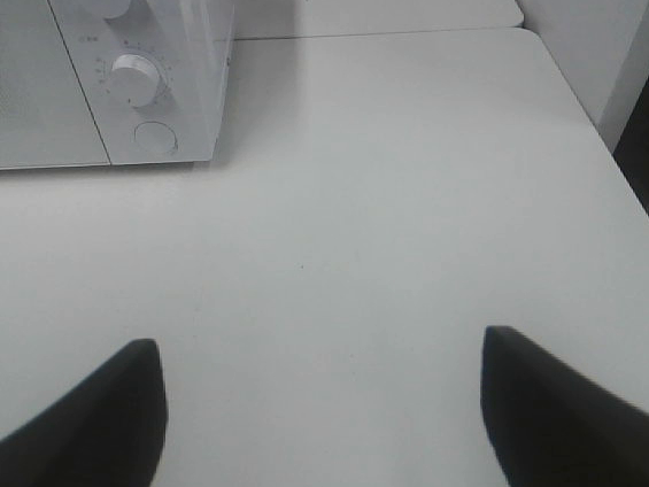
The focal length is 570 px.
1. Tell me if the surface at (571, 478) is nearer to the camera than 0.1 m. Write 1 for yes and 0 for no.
1
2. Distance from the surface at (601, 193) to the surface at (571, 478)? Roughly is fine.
~0.48 m
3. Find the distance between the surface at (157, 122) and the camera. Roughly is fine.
About 0.47 m from the camera.
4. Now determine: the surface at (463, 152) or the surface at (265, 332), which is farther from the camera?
The surface at (463, 152) is the more distant one.
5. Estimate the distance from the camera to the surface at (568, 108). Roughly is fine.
Maybe 0.60 m.
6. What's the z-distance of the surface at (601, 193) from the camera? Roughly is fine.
Around 0.52 m.
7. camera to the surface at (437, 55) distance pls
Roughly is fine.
The depth is 0.67 m.
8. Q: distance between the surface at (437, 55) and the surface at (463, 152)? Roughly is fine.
The distance is about 0.17 m.
